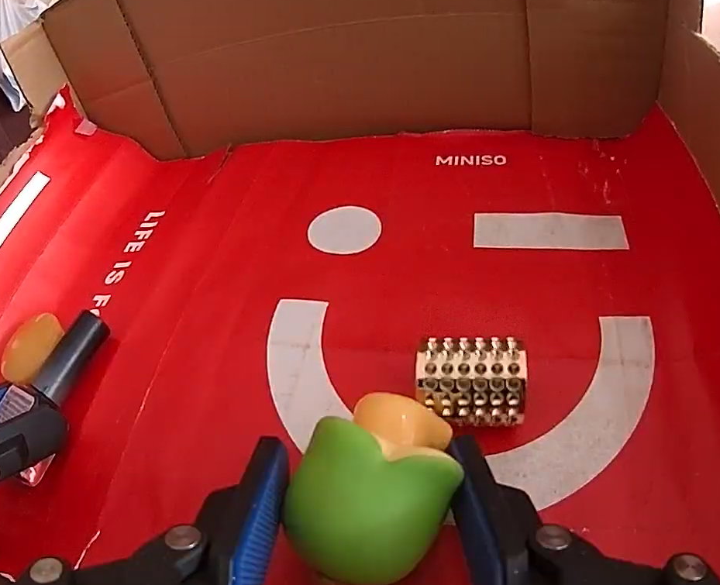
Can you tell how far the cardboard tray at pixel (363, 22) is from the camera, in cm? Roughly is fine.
20
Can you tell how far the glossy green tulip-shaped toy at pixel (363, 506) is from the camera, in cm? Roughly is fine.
9
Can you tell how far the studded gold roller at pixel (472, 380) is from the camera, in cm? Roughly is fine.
12
